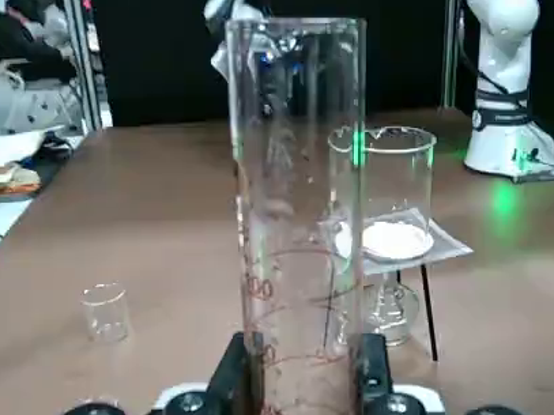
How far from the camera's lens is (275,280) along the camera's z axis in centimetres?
12.6

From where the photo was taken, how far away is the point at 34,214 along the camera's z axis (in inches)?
41.67

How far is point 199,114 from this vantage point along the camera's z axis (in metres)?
1.655

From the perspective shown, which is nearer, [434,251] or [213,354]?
[434,251]

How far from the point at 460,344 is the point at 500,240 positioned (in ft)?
0.977

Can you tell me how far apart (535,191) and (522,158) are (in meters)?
0.097

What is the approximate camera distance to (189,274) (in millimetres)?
806

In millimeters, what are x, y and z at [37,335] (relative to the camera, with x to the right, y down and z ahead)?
(-292, 157, 690)

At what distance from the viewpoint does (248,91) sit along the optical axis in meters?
0.115

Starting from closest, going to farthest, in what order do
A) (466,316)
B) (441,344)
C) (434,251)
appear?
1. (434,251)
2. (441,344)
3. (466,316)

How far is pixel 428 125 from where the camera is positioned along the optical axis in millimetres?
1523

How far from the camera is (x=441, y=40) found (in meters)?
1.653

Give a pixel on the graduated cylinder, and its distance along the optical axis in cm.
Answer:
(297, 196), 12.0 cm

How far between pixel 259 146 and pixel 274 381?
0.193ft

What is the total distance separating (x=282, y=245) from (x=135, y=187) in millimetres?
1085

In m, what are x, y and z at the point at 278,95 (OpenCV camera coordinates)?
(0.001, -0.024, 0.114)

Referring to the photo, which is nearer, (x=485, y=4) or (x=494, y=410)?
(x=494, y=410)

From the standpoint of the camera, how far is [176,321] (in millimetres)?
697
